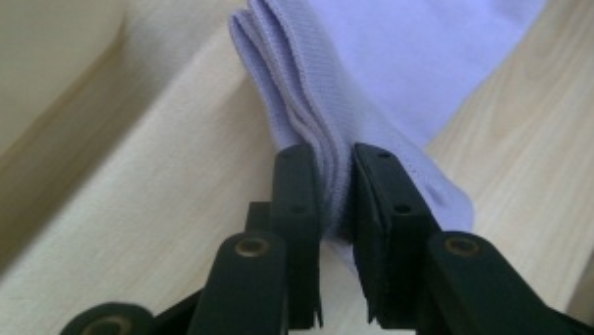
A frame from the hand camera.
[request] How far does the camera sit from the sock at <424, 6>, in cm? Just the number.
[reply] 17.5
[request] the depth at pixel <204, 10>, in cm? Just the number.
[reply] 15.4
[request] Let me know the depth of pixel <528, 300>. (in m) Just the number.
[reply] 0.058
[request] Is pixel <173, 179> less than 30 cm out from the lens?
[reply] yes
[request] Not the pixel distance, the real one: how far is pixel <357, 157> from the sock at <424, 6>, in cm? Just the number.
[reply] 10.7
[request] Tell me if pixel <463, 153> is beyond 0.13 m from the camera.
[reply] yes
